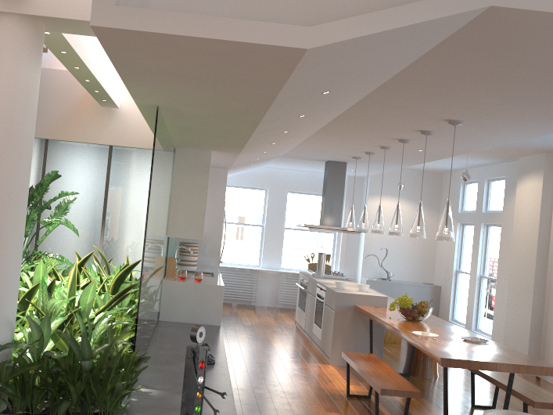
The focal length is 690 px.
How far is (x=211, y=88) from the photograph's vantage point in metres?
3.84

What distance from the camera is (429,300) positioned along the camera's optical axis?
39.7 feet

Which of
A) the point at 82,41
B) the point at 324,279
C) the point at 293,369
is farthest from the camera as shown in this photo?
the point at 324,279

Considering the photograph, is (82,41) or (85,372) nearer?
(85,372)

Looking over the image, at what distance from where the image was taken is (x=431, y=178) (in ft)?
41.2

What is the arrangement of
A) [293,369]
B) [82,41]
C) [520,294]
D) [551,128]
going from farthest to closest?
[520,294], [293,369], [551,128], [82,41]

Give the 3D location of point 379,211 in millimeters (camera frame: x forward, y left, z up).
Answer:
(7915, -1161, -48)

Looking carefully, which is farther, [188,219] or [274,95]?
[188,219]

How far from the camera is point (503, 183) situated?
10250 mm

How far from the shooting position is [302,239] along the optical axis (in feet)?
42.4

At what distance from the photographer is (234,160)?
8636 millimetres

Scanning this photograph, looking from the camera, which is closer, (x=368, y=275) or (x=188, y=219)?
(x=188, y=219)

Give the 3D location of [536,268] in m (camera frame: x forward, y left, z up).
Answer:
(8.64, -3.15, -0.75)

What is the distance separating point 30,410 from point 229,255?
9.01 meters

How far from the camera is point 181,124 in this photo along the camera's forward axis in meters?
5.51

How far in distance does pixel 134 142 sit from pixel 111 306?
9.95 feet

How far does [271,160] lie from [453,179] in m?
3.43

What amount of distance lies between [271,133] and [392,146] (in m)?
2.15

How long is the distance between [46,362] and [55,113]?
463cm

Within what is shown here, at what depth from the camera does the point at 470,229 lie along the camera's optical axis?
11395mm

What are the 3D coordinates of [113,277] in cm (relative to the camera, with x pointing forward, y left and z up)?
(733, 175, -75)

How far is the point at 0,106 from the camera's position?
12.4ft

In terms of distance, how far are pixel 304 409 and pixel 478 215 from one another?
5890mm
